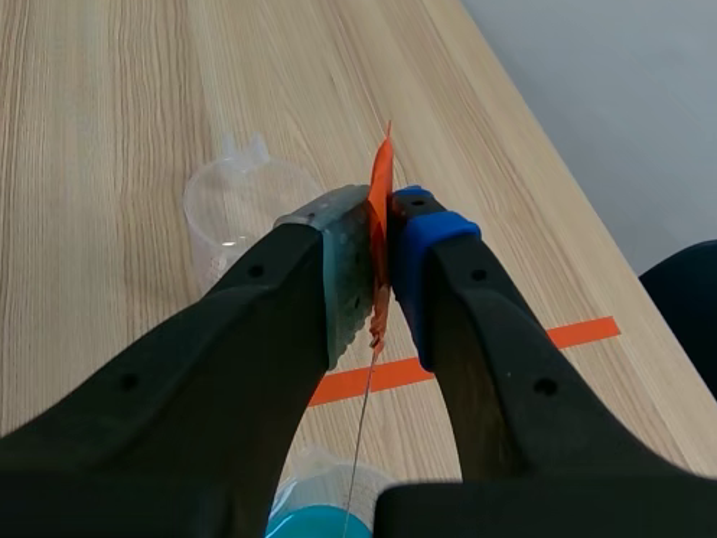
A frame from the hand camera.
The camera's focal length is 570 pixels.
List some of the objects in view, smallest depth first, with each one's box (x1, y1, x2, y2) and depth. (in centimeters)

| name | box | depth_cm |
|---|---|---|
| orange tape strip | [309, 316, 620, 407] | 43.4 |
| clear plastic cup | [183, 133, 323, 293] | 46.9 |

